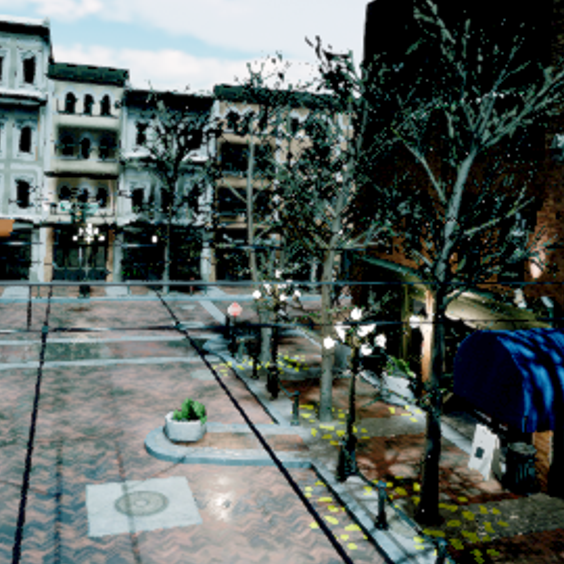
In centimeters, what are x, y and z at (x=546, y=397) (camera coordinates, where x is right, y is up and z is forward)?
(397, -166, 1022)

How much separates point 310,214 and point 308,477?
253 inches

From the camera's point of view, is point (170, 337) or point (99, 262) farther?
point (99, 262)

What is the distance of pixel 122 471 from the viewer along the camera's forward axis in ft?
51.5

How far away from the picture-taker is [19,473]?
1538cm

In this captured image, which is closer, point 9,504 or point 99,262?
point 9,504

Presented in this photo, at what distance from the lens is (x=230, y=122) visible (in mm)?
39547

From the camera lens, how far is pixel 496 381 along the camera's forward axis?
10766 millimetres

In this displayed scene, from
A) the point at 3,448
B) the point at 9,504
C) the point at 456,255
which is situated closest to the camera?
the point at 9,504

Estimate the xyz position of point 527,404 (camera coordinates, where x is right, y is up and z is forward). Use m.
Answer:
(3.65, -1.73, 10.13)

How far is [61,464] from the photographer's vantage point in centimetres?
1587

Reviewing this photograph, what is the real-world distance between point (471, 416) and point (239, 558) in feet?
30.7

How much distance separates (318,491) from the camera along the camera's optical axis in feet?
49.6

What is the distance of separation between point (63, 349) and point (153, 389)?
5.63 meters

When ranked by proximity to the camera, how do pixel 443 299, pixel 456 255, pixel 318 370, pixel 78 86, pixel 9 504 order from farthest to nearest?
pixel 78 86
pixel 318 370
pixel 456 255
pixel 9 504
pixel 443 299

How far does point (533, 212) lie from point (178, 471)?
9.94 metres

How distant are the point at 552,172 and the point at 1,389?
1647cm

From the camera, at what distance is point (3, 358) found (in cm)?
2375

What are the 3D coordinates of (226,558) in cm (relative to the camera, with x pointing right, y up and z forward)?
(-94, -469, 1250)

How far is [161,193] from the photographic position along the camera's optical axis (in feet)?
127

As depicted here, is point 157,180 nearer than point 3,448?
No

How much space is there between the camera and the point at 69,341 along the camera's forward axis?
26.3m

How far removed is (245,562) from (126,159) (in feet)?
94.0
